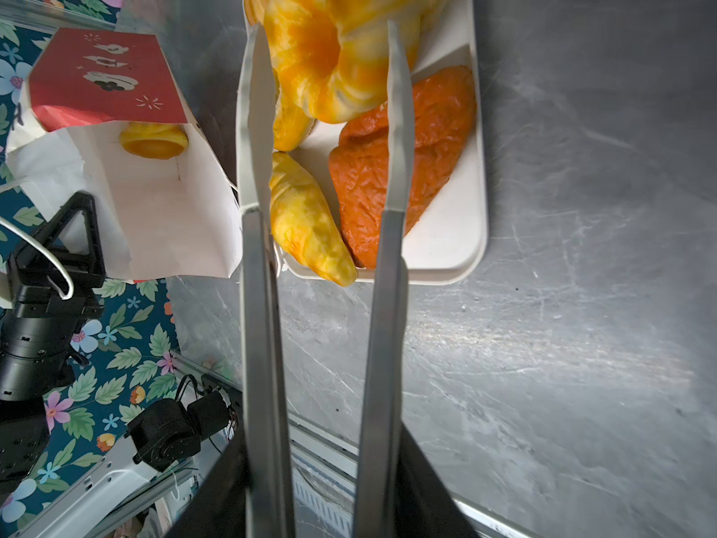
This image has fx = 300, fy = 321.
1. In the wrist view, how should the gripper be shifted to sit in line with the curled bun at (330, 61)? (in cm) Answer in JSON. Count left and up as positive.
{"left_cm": -0.9, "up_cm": 10.6}
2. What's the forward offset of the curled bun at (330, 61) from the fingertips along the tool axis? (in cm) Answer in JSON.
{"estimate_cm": 15.4}
